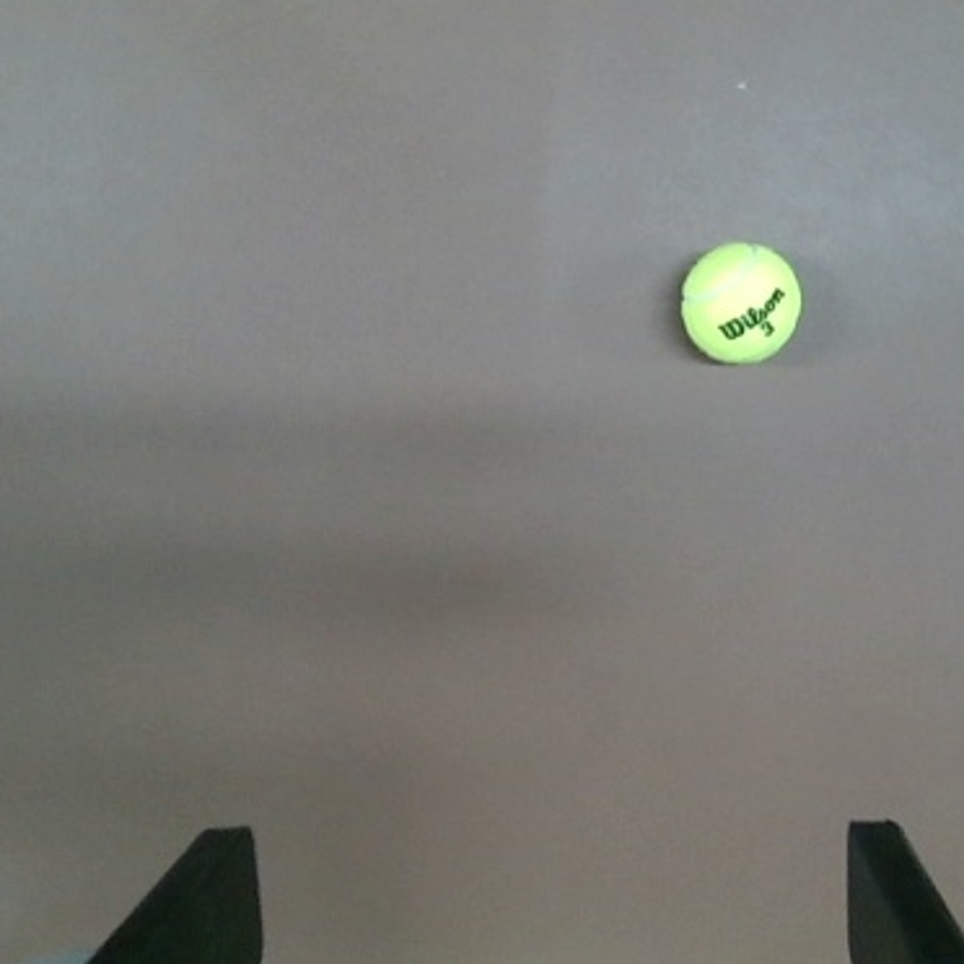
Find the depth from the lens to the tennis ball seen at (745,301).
It's about 22.0 inches away.
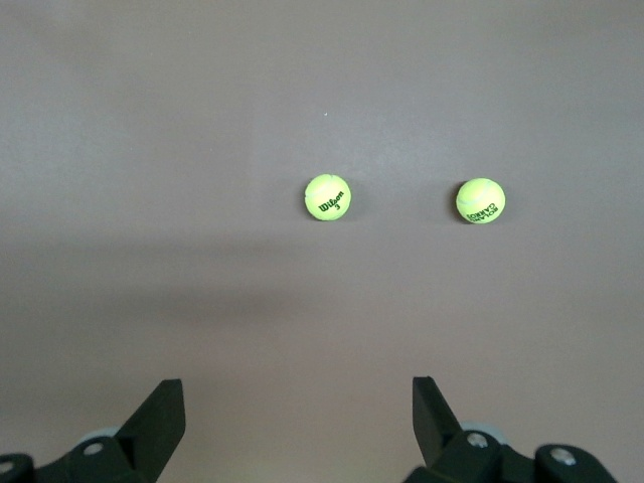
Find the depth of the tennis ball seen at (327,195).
It's about 21.9 inches away.
